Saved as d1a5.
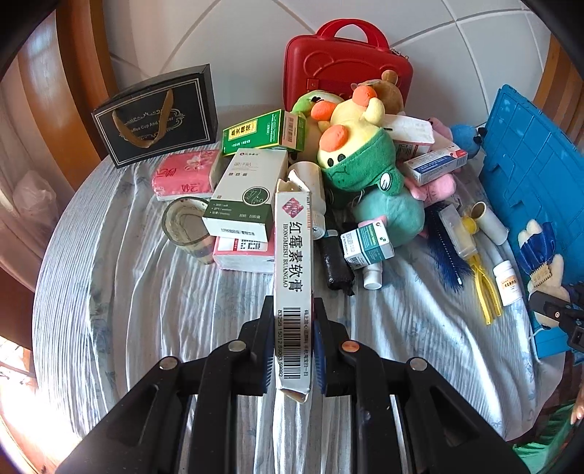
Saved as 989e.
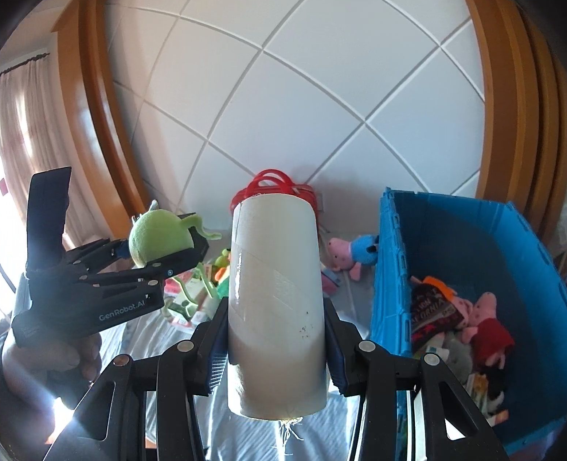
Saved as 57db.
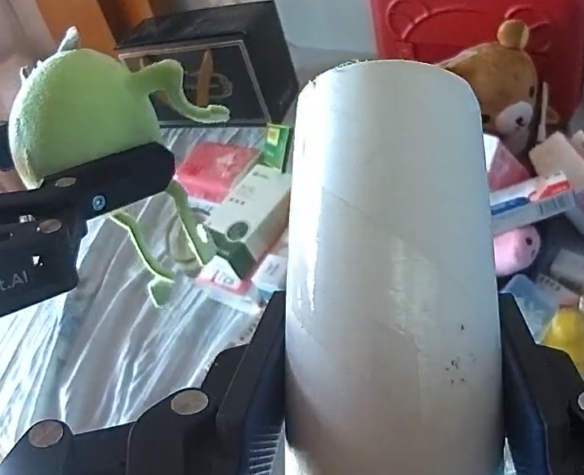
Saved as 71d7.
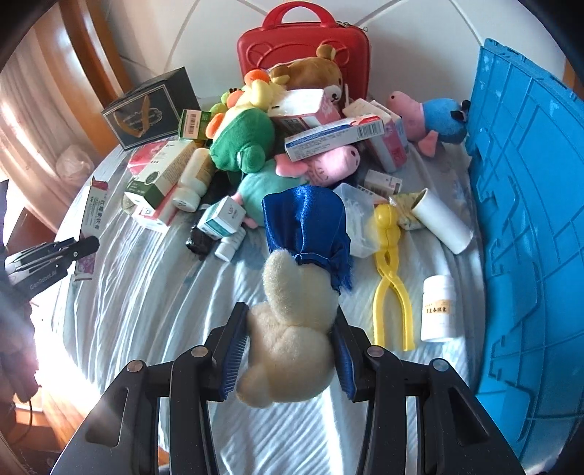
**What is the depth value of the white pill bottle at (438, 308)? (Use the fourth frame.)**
8.4 in

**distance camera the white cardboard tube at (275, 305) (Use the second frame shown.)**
3.6 in

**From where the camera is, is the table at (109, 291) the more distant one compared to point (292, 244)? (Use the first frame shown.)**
yes

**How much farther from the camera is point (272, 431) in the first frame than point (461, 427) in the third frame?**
4.2 in

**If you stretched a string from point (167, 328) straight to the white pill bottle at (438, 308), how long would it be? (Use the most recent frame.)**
13.3 in

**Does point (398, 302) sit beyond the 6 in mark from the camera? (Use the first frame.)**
yes

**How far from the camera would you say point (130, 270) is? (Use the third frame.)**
26.4 in

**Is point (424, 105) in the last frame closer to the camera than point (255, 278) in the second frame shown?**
no

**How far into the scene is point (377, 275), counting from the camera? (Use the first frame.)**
11.0 in

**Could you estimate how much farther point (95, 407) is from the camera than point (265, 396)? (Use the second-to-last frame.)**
17.7 in

